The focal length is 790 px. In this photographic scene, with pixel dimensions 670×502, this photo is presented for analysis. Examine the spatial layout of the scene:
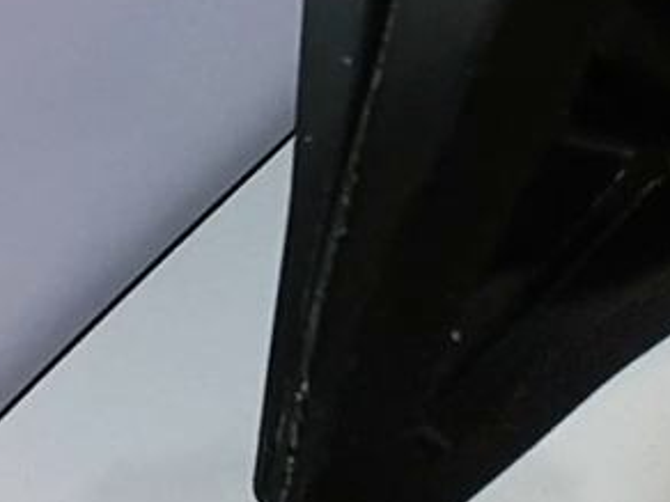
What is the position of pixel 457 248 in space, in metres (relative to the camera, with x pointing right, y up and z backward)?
(0.010, 0.000, -0.065)

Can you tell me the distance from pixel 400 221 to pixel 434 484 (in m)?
0.03

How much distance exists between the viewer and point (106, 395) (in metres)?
0.59

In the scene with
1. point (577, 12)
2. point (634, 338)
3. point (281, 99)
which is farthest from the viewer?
point (281, 99)

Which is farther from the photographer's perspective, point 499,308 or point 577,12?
point 499,308

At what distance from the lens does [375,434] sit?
0.07 metres

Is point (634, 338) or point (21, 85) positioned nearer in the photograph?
point (634, 338)

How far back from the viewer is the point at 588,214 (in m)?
0.09

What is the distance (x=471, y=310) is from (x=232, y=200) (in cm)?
65.1

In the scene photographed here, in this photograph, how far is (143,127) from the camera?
2.268ft

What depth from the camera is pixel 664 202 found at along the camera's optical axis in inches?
3.41

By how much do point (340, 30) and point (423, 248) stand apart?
23 millimetres

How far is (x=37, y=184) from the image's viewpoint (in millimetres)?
631

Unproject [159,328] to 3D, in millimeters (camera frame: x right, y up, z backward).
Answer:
(-141, -63, -623)

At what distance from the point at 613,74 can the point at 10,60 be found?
600mm

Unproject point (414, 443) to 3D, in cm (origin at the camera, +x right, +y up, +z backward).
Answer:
(0.8, -1.9, -7.5)

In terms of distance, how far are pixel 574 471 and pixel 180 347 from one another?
1.049 feet

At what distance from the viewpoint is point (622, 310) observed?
8.1 cm

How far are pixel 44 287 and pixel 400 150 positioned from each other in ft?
2.13

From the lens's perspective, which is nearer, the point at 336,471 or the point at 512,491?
the point at 336,471

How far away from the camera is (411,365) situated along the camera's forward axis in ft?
0.23

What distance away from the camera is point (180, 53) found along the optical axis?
2.295ft

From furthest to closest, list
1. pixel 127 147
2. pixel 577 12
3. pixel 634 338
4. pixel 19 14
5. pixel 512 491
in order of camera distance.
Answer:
pixel 127 147 → pixel 19 14 → pixel 512 491 → pixel 634 338 → pixel 577 12
